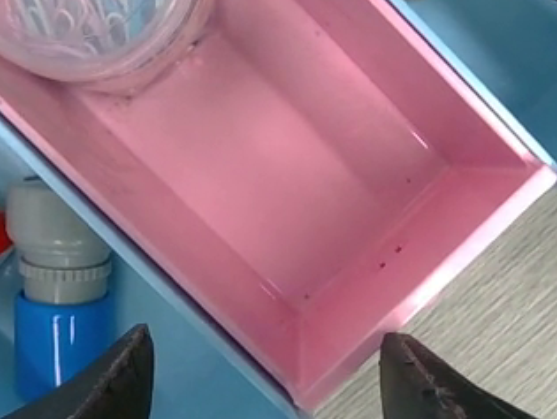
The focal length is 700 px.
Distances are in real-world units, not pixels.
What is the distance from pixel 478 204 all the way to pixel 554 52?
0.09m

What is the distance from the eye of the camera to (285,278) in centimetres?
20.3

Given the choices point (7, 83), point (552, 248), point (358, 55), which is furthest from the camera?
point (552, 248)

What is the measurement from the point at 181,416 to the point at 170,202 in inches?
2.62

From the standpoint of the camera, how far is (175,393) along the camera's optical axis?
0.20 m

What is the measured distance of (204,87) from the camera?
0.20 m

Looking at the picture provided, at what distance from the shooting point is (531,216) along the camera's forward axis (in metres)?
0.22

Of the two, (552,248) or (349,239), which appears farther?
(552,248)

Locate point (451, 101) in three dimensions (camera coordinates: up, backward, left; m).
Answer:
(0.023, -0.153, -0.038)

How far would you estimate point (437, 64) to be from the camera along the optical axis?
0.14 metres

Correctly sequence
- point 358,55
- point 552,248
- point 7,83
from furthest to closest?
1. point 552,248
2. point 358,55
3. point 7,83

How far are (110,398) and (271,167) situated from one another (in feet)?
0.34

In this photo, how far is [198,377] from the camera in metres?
0.20

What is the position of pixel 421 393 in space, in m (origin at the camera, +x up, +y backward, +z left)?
(-0.028, -0.105, -0.022)

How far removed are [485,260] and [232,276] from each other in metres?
0.09

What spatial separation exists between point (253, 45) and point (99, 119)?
48 mm

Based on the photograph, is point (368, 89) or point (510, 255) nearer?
point (368, 89)

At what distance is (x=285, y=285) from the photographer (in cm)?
20.3

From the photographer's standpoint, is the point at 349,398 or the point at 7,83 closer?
the point at 7,83

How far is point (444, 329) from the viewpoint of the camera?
223 millimetres

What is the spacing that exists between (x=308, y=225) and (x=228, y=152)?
30mm

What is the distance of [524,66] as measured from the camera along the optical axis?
0.21 meters

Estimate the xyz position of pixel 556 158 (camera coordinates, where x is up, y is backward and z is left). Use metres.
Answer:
(0.012, -0.157, -0.063)
